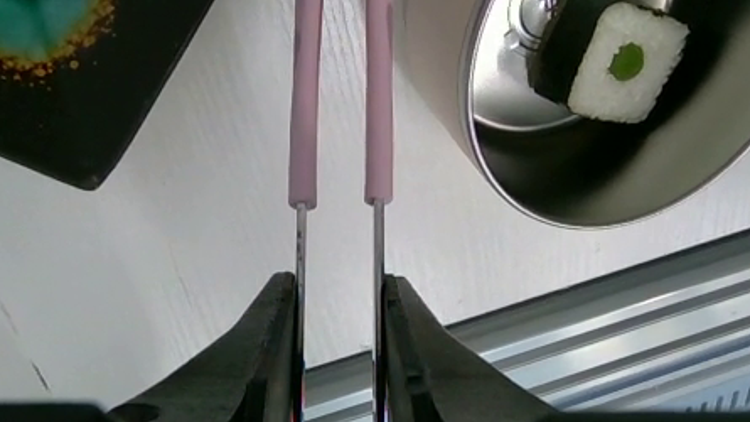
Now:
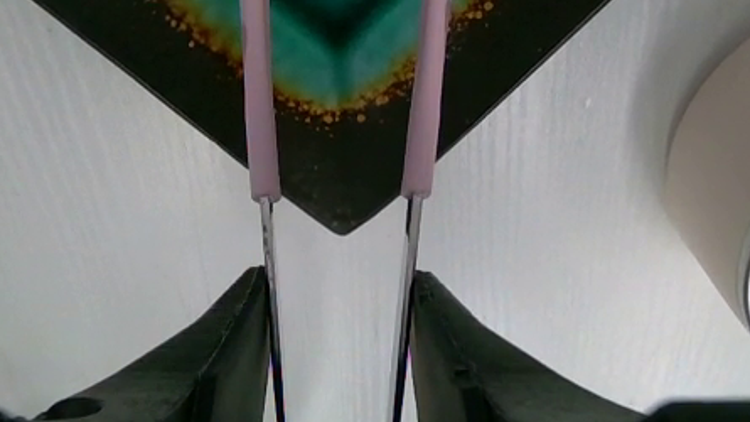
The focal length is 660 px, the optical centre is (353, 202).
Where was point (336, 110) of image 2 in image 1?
[46, 61]
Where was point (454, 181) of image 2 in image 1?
[209, 116]
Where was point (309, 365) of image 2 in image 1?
[128, 341]
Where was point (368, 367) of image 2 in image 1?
[190, 327]
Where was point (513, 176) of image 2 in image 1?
[267, 98]
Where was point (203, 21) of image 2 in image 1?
out of view
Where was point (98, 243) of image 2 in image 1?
out of view
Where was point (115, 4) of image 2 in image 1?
out of view
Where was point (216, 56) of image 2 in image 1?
out of view
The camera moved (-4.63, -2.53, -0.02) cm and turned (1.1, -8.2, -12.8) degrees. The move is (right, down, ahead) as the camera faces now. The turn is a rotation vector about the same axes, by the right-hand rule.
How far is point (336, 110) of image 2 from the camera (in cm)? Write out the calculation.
Same point in image 1: (46, 61)
Lens distortion: small
Without the rotation = (46, 61) rotated by (-1.1, 8.2, 12.8) degrees = (189, 30)
Shift in x = 189 - 336 = -147 px
Pixels from centre = 189 - 353 = -164 px
Depth = (focal length * move right - pixels from centre * move ahead) / shift = (660 * (-4.63) - (-164) * (-0.02)) / (-147) = (-3055.8 - 3.28) / (-147) = -3059.08 / (-147) = 20.8 cm
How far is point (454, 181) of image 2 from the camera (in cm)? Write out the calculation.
Same point in image 1: (209, 116)
Lens distortion: small
Without the rotation = (209, 116) rotated by (-1.1, 8.2, 12.8) degrees = (326, 111)
Shift in x = 326 - 454 = -128 px
Pixels from centre = 326 - 353 = -27 px
Depth = (focal length * move right - pixels from centre * move ahead) / shift = (660 * (-4.63) - (-27) * (-0.02)) / (-128) = (-3055.8 - 0.54) / (-128) = -3056.34 / (-128) = 23.9 cm
